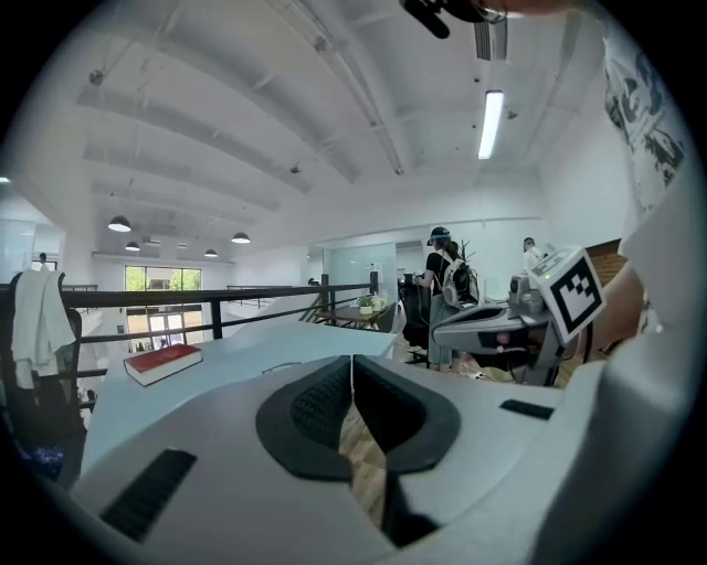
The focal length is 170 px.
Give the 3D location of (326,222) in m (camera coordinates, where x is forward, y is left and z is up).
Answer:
(4.338, 0.665, 1.484)

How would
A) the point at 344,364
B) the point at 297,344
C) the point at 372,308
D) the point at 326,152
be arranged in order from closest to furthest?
the point at 344,364 < the point at 297,344 < the point at 372,308 < the point at 326,152

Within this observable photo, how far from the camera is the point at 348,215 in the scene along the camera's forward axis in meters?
4.044

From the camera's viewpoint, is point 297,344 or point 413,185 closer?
point 297,344

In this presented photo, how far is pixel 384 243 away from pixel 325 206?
2413 millimetres

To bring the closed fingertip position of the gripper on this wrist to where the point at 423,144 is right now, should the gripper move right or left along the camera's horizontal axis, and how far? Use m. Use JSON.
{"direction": "right", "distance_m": 1.353}

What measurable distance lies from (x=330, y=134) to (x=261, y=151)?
1.574 meters

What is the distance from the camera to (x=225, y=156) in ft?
8.431

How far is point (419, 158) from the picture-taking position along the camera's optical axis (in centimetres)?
291.9

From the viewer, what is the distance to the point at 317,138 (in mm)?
2603

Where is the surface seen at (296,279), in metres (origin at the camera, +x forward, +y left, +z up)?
(4.939, 1.664, -0.078)

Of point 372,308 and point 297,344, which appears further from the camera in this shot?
point 372,308

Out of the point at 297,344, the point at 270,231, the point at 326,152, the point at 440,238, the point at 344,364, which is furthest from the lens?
the point at 270,231

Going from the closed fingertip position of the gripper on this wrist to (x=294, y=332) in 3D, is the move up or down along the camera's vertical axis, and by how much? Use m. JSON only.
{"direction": "down", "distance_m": 0.307}

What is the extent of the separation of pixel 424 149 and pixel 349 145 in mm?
1484

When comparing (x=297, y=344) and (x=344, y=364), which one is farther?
(x=297, y=344)

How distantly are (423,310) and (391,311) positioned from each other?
16.27 inches

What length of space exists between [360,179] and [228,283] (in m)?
5.912

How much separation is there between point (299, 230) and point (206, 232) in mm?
3891

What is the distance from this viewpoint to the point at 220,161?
2666 mm

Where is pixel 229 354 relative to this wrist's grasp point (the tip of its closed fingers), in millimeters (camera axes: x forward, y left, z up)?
(492, 549, -292)

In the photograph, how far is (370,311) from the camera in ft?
5.707

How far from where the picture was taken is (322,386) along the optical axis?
7.6cm

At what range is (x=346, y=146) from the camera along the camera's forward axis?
2843 mm

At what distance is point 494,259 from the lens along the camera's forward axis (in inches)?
100.81

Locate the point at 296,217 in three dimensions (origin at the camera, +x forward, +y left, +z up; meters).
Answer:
(4.796, 1.665, 1.817)

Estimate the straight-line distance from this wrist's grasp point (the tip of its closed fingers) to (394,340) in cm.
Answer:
88.1
